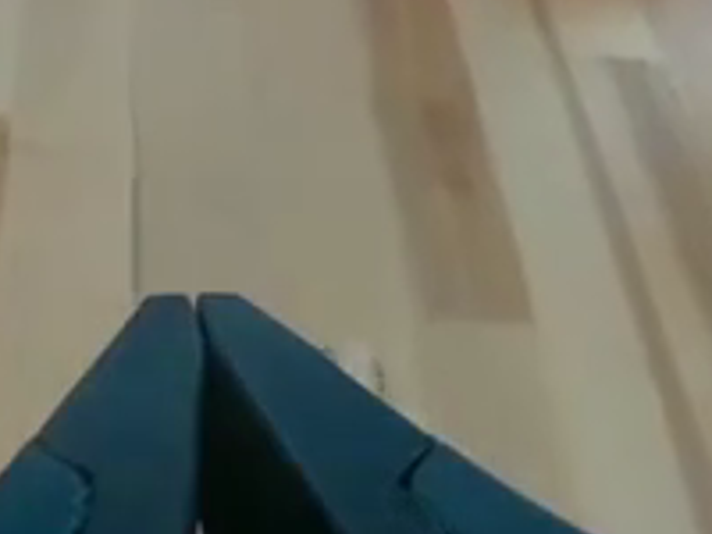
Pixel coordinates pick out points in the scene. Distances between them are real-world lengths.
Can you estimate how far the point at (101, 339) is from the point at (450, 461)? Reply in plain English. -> ~0.287 meters
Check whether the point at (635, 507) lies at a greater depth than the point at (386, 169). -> No
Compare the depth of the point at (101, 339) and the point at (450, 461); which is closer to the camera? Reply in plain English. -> The point at (450, 461) is closest.
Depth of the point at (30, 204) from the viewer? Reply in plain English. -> It's 0.373 meters away.
